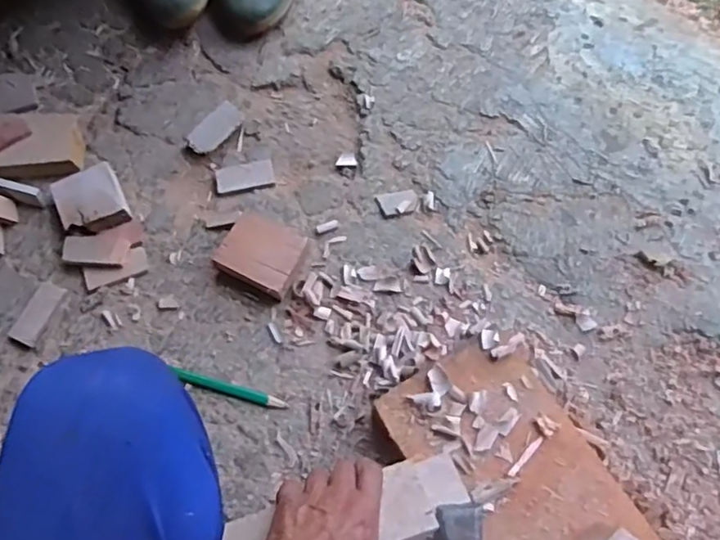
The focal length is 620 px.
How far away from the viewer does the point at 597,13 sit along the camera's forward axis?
82.5 cm

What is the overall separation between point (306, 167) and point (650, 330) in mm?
447

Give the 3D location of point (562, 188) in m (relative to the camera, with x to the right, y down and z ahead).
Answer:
(0.242, -0.097, 0.739)

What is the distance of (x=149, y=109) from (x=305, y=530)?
57.5cm

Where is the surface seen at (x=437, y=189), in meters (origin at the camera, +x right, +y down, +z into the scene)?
(0.094, -0.098, 0.751)

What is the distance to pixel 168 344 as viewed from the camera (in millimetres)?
694

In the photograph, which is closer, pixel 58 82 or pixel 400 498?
pixel 400 498

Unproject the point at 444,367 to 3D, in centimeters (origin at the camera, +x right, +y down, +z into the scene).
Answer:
(8.4, 9.7, 61.5)

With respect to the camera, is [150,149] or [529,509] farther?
[150,149]

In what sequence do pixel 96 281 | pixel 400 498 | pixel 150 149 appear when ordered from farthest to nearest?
pixel 150 149, pixel 96 281, pixel 400 498

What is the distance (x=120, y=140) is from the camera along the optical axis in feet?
2.62

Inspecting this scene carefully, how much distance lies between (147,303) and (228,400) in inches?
5.97

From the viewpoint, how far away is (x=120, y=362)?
390 mm

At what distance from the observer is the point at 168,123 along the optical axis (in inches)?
31.57

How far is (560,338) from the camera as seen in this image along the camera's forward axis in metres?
0.68

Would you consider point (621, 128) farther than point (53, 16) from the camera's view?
No

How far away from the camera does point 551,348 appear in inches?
26.64

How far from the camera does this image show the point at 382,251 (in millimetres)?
723

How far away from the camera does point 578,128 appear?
0.76 metres

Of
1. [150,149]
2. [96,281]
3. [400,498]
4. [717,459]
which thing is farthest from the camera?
[150,149]

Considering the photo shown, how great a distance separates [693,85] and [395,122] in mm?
375

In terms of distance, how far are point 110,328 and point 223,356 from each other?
136 millimetres

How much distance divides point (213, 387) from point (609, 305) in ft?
1.46
